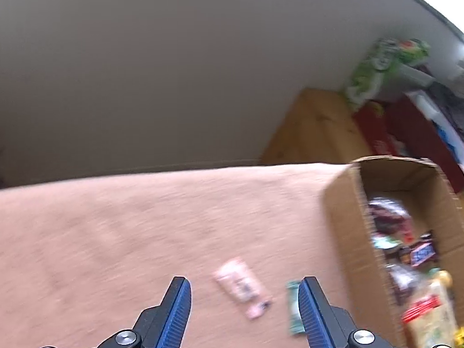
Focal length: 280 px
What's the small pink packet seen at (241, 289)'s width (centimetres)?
2.6 centimetres

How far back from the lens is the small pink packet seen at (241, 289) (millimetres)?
225 millimetres

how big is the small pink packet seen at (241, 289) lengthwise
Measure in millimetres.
53 millimetres

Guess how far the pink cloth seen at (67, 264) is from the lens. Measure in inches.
7.4 inches

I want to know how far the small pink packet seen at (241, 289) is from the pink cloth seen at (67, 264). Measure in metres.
0.144 metres

